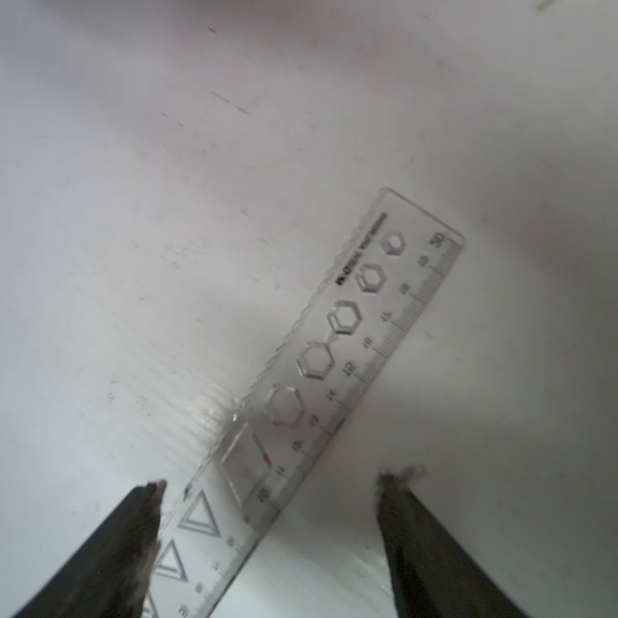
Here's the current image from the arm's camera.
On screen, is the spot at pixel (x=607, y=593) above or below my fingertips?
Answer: The spot at pixel (x=607, y=593) appears below the fingertips in the picture.
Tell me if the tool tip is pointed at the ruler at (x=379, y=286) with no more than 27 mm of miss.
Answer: no
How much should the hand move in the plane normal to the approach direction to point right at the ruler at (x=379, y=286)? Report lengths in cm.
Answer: It's 3.6 cm right and 4.3 cm up in the gripper's frame.
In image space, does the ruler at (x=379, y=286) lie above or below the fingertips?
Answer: In the photo, the ruler at (x=379, y=286) is above the fingertips.
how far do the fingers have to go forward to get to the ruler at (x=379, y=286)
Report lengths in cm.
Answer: Something like 4.1 cm.
